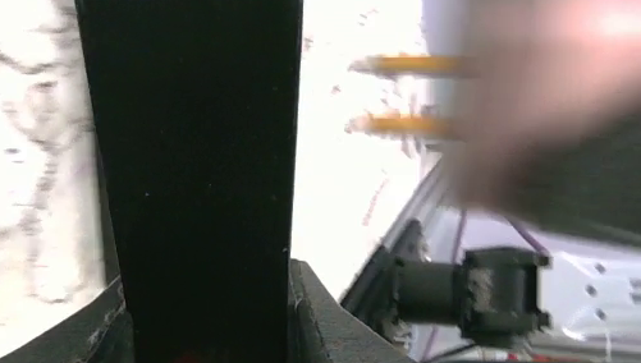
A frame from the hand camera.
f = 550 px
Operator: depth from camera for the pink plug near (595, 55)
A rough figure will do.
Robot: 9cm.
Operator: I want to know how far pixel (520, 162) is from the black power strip near (193, 145). A rough figure will do.
Robot: 5cm.
Operator: depth from camera for the black power strip near (193, 145)
A rough figure will do.
Robot: 8cm.
Operator: i need the depth for pixel (109, 123)
A rough figure will do.
Robot: 8cm.
